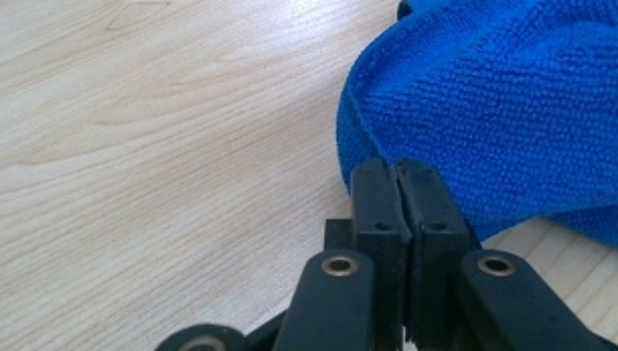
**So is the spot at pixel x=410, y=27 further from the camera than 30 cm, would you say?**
No.

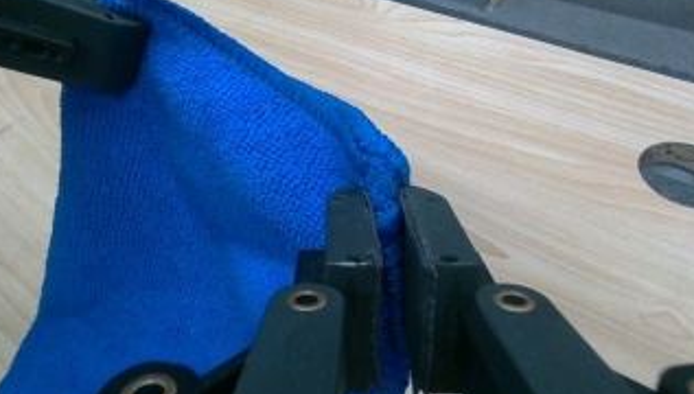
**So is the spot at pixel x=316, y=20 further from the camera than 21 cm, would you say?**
Yes.

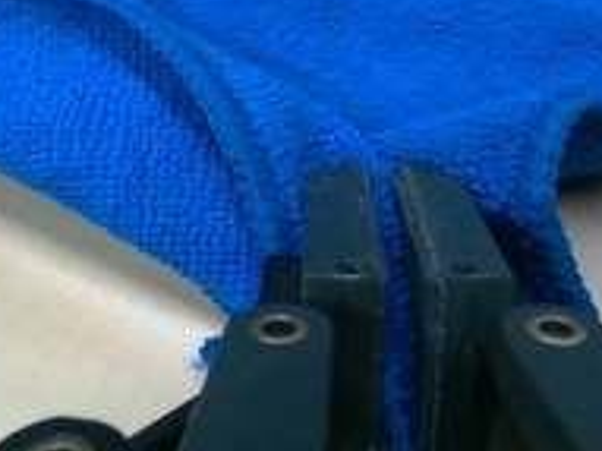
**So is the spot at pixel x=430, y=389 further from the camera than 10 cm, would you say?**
No.

